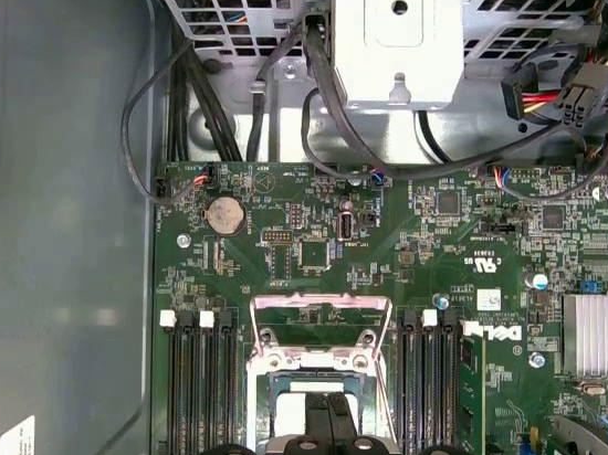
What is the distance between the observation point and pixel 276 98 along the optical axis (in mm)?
259

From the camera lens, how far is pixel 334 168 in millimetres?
242

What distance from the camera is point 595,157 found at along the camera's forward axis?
238mm

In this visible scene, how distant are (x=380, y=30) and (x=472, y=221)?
0.409 ft

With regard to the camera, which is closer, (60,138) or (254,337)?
(60,138)

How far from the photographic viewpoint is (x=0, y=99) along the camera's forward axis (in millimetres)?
121

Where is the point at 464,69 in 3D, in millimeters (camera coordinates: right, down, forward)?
(95, -94, 258)

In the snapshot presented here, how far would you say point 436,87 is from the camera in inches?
6.39

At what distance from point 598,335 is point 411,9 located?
0.631 feet

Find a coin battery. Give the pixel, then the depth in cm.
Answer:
[223, 214], 23.7 cm

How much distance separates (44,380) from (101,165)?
8.7 centimetres

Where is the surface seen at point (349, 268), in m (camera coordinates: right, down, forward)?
(0.025, 0.023, 0.242)

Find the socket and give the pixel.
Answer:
(317, 366)

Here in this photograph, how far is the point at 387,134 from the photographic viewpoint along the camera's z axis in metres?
0.257

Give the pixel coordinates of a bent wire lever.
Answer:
[317,302]

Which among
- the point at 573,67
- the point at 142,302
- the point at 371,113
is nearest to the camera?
the point at 573,67

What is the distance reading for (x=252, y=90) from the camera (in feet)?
0.841

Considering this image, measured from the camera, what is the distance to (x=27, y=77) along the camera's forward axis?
133 mm

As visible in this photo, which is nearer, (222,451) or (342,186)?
(222,451)

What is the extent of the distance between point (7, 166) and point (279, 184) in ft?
0.457
